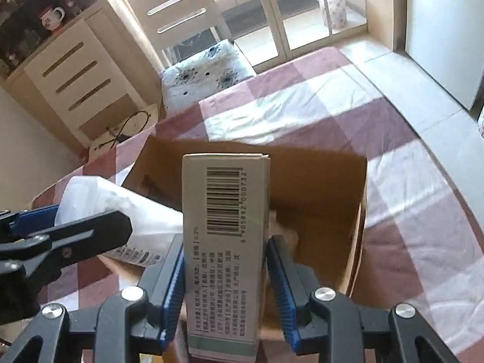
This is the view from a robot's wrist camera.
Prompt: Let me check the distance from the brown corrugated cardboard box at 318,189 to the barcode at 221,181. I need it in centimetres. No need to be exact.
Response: 19 cm or so.

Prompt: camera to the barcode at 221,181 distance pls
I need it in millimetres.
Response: Its depth is about 99 mm.

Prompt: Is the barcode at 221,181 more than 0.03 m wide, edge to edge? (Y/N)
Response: N.

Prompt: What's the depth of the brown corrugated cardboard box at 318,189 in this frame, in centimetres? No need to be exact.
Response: About 26 cm from the camera.

